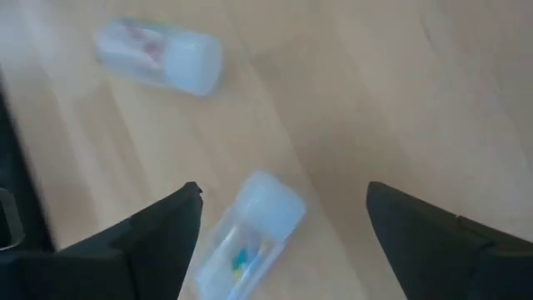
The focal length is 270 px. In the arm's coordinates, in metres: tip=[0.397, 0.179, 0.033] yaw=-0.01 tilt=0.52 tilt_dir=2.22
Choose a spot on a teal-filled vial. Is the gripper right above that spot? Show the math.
Teal-filled vial: at (249, 235)
Going straight down, the gripper lands at: (301, 192)
Offset right in the picture ≈ -0.022 m
Offset up in the picture ≈ -0.020 m
Picture right, in the arm's axes = (cos(yaw), sin(yaw)) = (cos(-0.01), sin(-0.01)) = (1.000, -0.010)
Picture up, in the arm's axes = (-sin(yaw), cos(yaw)) = (0.010, 1.000)
Move = offset right × picture right + offset up × picture up = -0.022 × (1.000, -0.010) + (-0.020) × (0.010, 1.000) = (-0.022, -0.020) m
Target = tip + move = (0.397, 0.179) + (-0.022, -0.020) = (0.375, 0.159) m
Length of the move = √((-0.022)² + (-0.020)²) = 0.030 m
Lined up (within 0.02 m)? 0.030 ≥ 0.02, so no
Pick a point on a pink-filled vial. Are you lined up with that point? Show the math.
Pink-filled vial: at (158, 54)
Going straight down, the gripper lands at: (301, 192)
Offset right in the picture ≈ -0.069 m
Offset up in the picture ≈ 0.067 m
Picture right, in the arm's axes = (cos(yaw), sin(yaw)) = (cos(-0.01), sin(-0.01)) = (1.000, -0.010)
Picture up, in the arm's axes = (-sin(yaw), cos(yaw)) = (0.010, 1.000)
Move = offset right × picture right + offset up × picture up = -0.069 × (1.000, -0.010) + 0.067 × (0.010, 1.000) = (-0.068, 0.068) m
Target = tip + move = (0.397, 0.179) + (-0.068, 0.068) = (0.329, 0.247) m
Length of the move = √((-0.068)² + 0.068²) = 0.096 m
Lined up (within 0.02 m)? 0.096 ≥ 0.02, so no
